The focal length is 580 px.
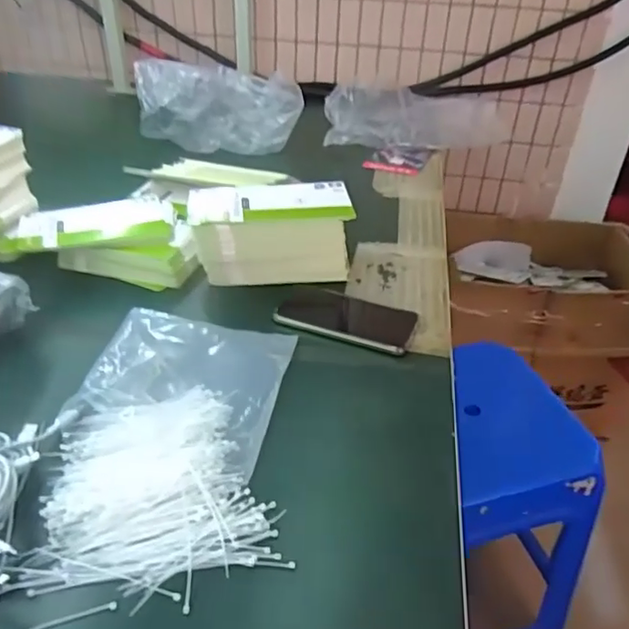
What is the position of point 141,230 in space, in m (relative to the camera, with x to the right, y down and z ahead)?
(-0.217, -0.106, 0.734)

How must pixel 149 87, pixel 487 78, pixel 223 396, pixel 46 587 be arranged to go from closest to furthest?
pixel 46 587, pixel 223 396, pixel 149 87, pixel 487 78

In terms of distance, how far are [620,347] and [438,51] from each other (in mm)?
767

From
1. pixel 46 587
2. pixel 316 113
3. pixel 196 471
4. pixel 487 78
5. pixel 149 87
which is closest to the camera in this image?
pixel 46 587

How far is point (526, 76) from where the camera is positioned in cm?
127.0

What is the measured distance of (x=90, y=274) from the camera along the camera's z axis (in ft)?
2.473

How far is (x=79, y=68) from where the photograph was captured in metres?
1.289

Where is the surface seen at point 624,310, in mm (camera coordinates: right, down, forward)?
(676, -9, 1274)

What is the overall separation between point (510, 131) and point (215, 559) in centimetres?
121.3

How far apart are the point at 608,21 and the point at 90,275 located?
1.125 m

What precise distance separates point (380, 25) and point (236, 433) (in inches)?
39.97

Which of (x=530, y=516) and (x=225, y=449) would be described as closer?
(x=225, y=449)

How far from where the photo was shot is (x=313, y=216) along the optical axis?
27.42 inches

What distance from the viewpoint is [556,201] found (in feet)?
4.750

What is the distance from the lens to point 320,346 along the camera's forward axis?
651 mm

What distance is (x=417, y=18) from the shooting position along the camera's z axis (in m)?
1.212

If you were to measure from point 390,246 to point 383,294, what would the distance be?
0.115 metres

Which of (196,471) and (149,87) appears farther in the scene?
(149,87)

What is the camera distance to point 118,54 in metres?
1.199

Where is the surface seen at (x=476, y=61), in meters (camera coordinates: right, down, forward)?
(0.348, -0.543, 1.256)

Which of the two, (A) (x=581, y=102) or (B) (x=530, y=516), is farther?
(A) (x=581, y=102)

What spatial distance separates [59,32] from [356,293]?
37.94 inches

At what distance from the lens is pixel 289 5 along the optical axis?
1.210m
